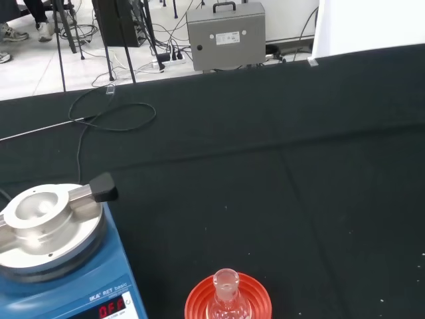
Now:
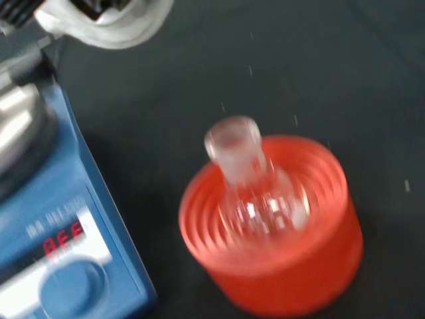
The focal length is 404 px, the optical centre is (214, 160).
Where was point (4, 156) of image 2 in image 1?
[83, 245]
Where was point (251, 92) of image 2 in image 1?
[224, 226]
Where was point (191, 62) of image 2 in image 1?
[187, 188]
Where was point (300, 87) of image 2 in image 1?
[254, 232]
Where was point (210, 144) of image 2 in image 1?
[215, 278]
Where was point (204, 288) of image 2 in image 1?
out of view
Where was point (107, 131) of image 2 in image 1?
[123, 224]
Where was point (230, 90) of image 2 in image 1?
[211, 220]
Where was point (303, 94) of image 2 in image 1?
[255, 238]
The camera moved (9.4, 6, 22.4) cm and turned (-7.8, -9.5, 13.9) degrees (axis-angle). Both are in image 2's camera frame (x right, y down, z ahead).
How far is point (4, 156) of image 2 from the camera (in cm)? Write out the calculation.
Match in image 1: (83, 245)
Lens distortion: small
Corrected for the turn = (83, 245) rotated by (7.8, 9.5, -13.9) degrees = (172, 207)
Parallax in x = 172 - 4 = 168 px
Pixels from centre = 172 - 214 = -42 px
Depth = (focal length * move right - pixels from centre * move ahead) / parallax = (404 * 9.4 - (-42) * 22.4) / 168 = (3797.6 - (-940.8)) / 168 = 4738.4 / 168 = 28.2 cm
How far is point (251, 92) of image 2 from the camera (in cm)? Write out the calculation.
Match in image 1: (224, 226)
Lens distortion: small
Corrected for the turn = (224, 226) rotated by (7.8, 9.5, -13.9) degrees = (300, 159)
Parallax in y = 159 - 92 = 67 px
Pixels from centre = 159 - 160 = -1 px
Depth = (focal length * move down - pixels from centre * move ahead) / parallax = (404 * 6 - (-1) * 22.4) / 67 = (2424 - (-22.4)) / 67 = 2446.4 / 67 = 36.5 cm
